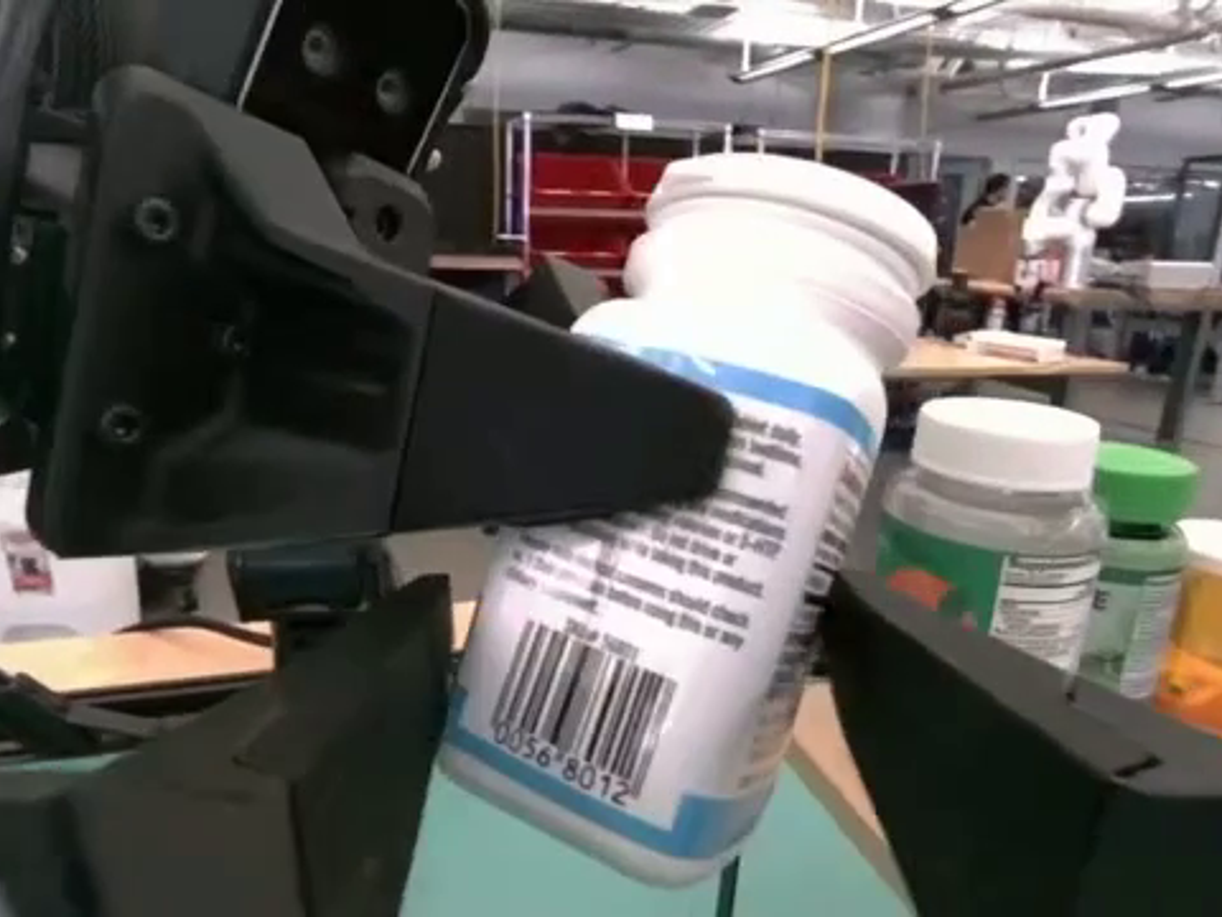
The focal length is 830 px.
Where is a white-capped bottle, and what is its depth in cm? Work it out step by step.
Location: (632, 673)
Opposite edges: (579, 846), (793, 158)
Apparent span = sqrt((793 - 579)**2 + (846 - 158)**2) = 721 px
True span ~ 8.6 cm
Distance from the camera = focal length * true span / apparent span = 830 * 8.6 / 721 = 9.9 cm
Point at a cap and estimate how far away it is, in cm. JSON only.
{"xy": [999, 444], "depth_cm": 23.1}
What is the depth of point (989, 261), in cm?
316.6
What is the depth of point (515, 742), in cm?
9.7
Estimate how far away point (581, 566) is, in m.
0.09
